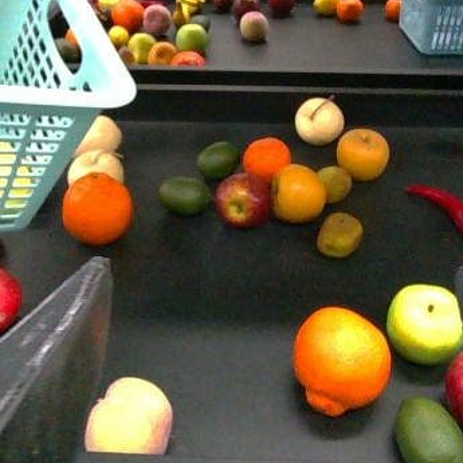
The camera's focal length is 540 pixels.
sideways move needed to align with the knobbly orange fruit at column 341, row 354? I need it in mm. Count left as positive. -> -91
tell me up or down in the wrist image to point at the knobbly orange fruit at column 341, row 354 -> down
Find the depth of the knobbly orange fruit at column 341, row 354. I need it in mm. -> 504
